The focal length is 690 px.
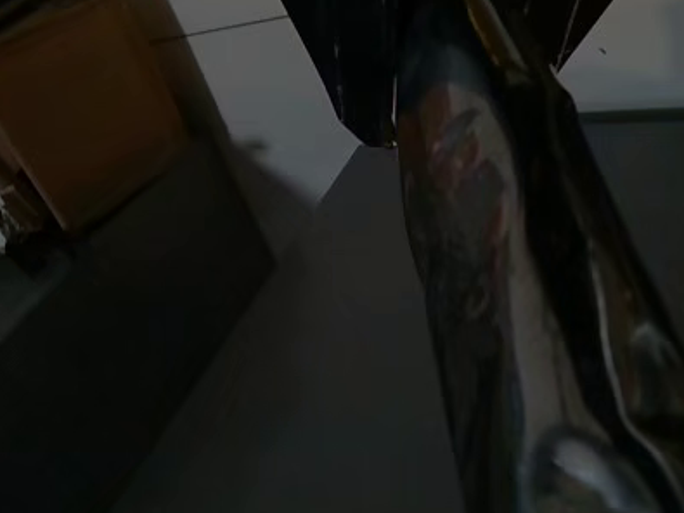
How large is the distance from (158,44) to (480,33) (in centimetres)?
105.6

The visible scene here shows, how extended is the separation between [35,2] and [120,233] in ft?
1.086

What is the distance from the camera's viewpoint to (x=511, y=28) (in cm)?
6.1

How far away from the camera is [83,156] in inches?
36.47

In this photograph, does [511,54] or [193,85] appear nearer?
[511,54]

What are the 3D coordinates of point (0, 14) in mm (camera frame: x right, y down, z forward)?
(-441, -312, 881)

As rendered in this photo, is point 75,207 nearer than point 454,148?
No

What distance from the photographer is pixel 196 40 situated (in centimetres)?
100.0

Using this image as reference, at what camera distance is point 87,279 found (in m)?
0.917

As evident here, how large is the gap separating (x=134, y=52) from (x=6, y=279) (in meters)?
0.352

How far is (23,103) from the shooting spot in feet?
2.807

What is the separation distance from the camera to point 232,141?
3.627 ft

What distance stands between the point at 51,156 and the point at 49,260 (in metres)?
0.136

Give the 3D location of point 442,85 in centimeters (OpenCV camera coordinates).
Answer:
(0.9, -1.6, 6.4)

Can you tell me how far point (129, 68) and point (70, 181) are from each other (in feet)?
0.577

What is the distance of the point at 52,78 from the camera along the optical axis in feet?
2.872

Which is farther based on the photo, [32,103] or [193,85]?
[193,85]

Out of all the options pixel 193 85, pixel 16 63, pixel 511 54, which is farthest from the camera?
pixel 193 85

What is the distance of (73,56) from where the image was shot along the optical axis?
34.98 inches

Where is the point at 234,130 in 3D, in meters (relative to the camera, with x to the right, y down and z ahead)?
(-0.171, -0.200, 1.089)

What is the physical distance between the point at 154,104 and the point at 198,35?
4.70 inches

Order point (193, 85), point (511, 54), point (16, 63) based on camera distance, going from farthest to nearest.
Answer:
point (193, 85)
point (16, 63)
point (511, 54)

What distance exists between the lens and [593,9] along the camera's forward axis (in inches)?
2.91
